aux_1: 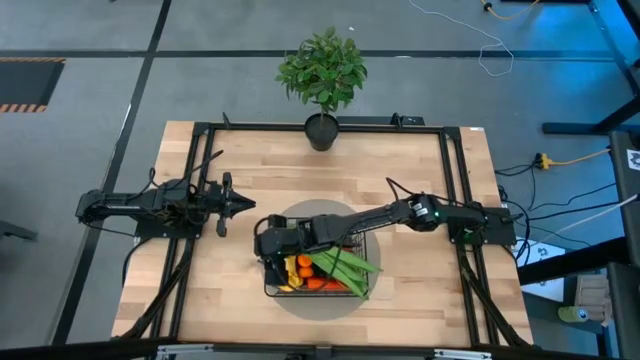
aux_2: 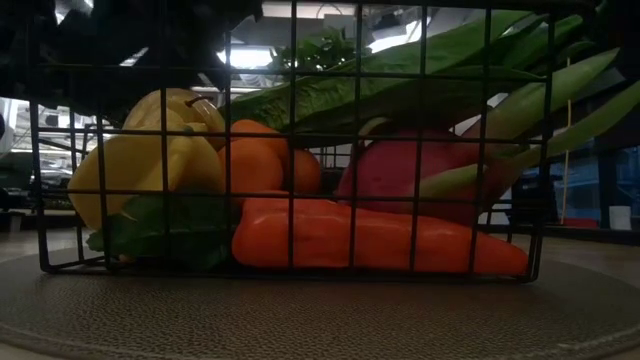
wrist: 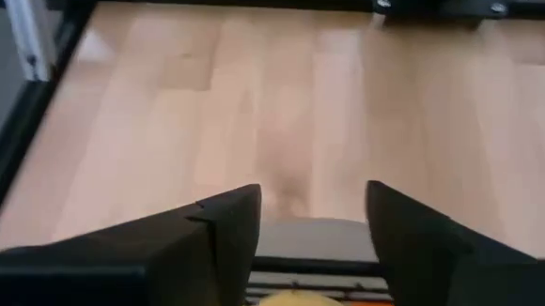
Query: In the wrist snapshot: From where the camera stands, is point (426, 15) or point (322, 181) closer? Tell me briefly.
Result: The nearer to the camera, of point (426, 15) and point (322, 181), is point (322, 181).
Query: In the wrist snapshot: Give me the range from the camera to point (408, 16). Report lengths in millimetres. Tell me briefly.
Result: Looking through the camera, point (408, 16) is about 310mm away.
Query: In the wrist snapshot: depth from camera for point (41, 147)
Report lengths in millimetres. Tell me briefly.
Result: From the lens, point (41, 147) is about 261mm away.
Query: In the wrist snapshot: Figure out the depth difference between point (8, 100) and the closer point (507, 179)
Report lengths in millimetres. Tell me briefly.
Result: The range offset of point (8, 100) beyond point (507, 179) is 42mm.
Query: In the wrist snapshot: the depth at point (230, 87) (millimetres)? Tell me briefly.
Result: Point (230, 87) is at a depth of 279mm.
